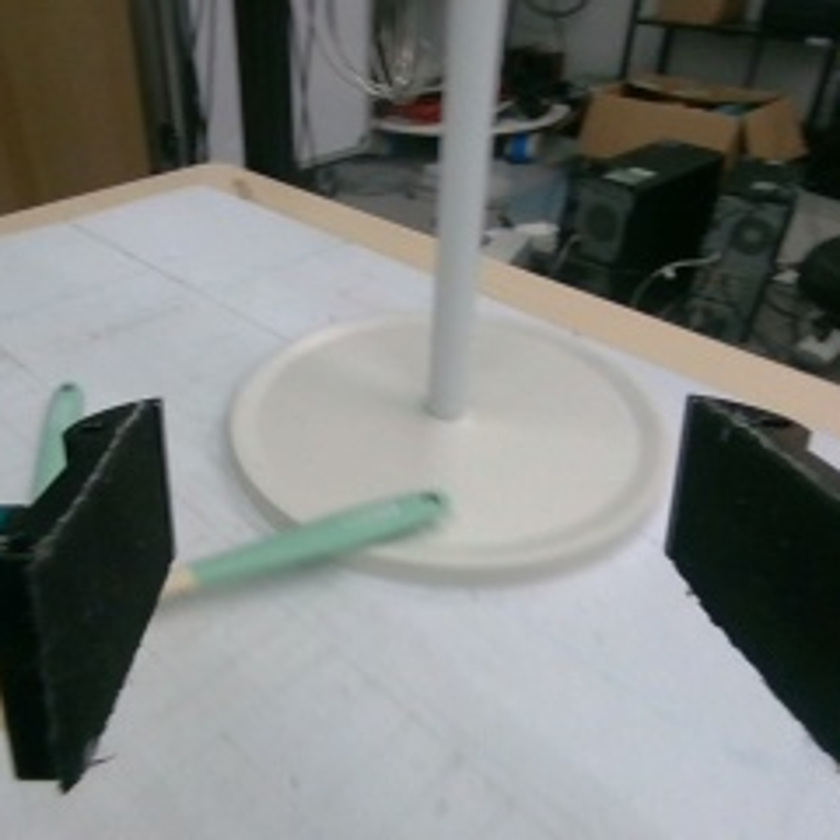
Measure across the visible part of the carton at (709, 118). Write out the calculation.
Real size ≈ 66.6 cm
Opposite edges: (590, 116), (799, 121)
Apparent size = √((799 - 590)² + (121 - 116)²) = 209 px
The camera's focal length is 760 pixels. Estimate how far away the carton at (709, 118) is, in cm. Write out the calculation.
Distance = focal length · real size / apparent size = 760 · 66.6 / 209 = 242.2 cm
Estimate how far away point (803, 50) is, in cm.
260.8
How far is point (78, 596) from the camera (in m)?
0.072
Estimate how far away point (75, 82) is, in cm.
187.0
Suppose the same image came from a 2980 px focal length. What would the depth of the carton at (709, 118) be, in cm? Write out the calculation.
Distance = focal length · real size / apparent size = 2980 · 66.6 / 209 = 949.6 cm
